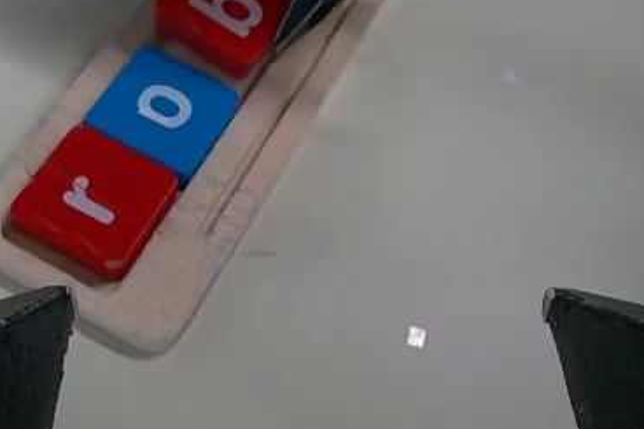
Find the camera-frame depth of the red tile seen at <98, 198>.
0.170 m

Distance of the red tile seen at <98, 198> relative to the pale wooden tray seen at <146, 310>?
0.030 m

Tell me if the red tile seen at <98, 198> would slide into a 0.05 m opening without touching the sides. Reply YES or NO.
YES

